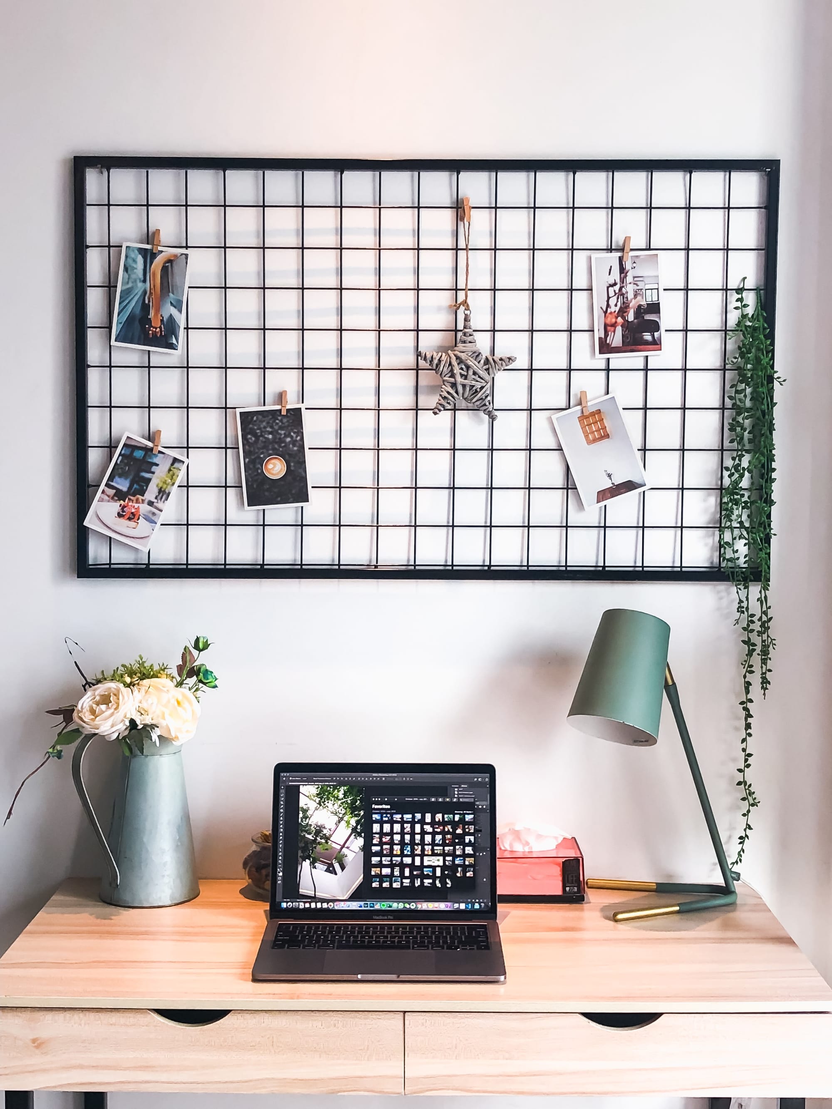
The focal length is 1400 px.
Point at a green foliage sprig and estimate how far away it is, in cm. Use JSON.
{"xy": [750, 517], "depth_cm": 202.9}
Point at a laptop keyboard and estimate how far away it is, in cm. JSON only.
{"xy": [381, 936], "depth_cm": 183.8}
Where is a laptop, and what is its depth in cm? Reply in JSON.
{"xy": [383, 874], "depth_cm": 190.7}
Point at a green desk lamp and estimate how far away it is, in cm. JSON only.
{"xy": [636, 724], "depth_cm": 186.1}
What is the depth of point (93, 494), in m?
2.044
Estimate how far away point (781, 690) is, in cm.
206.7
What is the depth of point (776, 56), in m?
2.019
